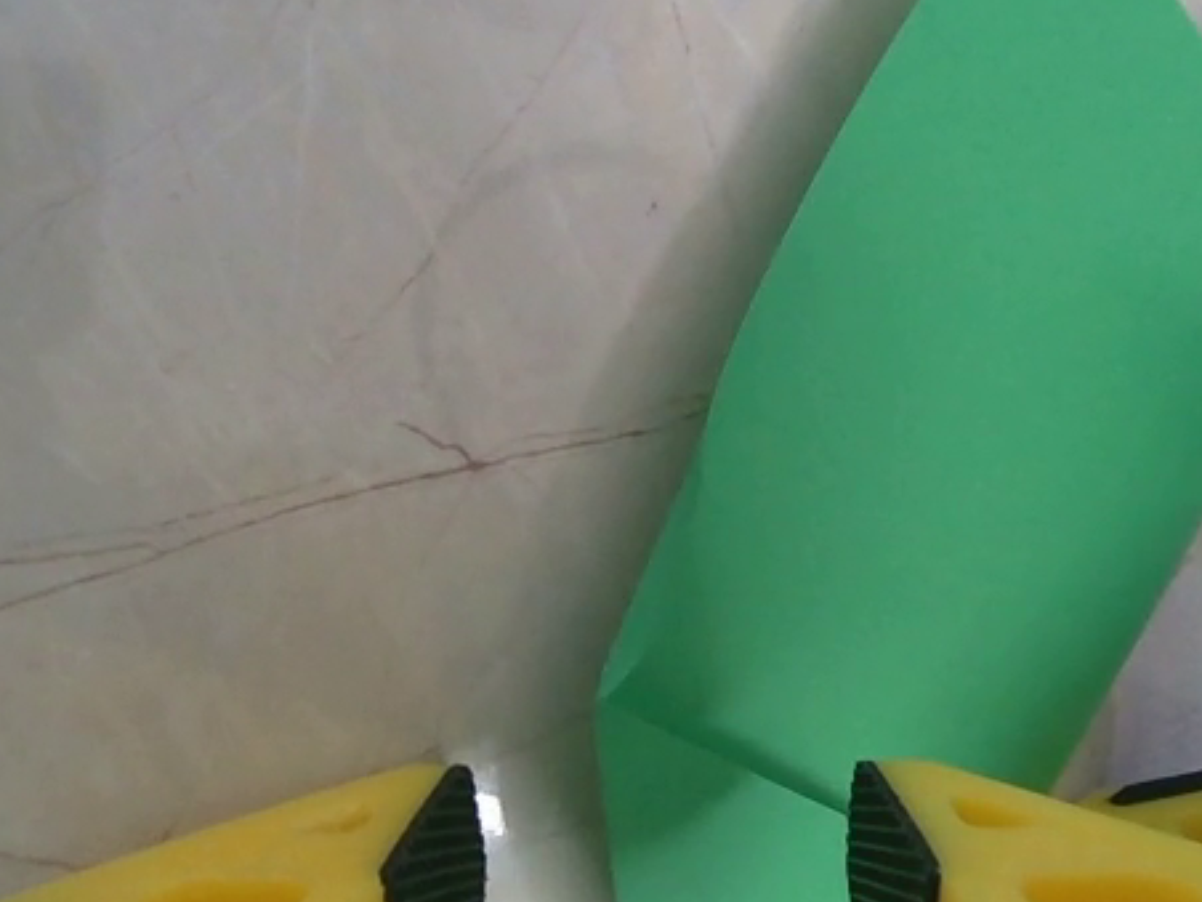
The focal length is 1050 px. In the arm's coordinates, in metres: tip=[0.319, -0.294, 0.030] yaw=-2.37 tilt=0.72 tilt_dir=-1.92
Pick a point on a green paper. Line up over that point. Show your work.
Green paper: at (1041, 296)
Spot straight below the gripper: (588, 767)
Gap right in the image ≈ 0.058 m
Gap up in the image ≈ 0.044 m
Image right, in the arm's axes = (cos(yaw), sin(yaw)) = (cos(-2.37), sin(-2.37)) = (-0.717, -0.697)
Image up, in the arm's axes = (-sin(yaw), cos(yaw)) = (0.697, -0.717)
Move = gap right × image right + gap up × image up = 0.058 × (-0.717, -0.697) + 0.044 × (0.697, -0.717) = (-0.011, -0.072) m
Goal = tip + move = (0.319, -0.294) + (-0.011, -0.072) = (0.308, -0.366) m
Length of the move = √((-0.011)² + (-0.072)²) = 0.073 m
Lined up to begin with (within 0.02 m)? 0.073 ≥ 0.02, so no
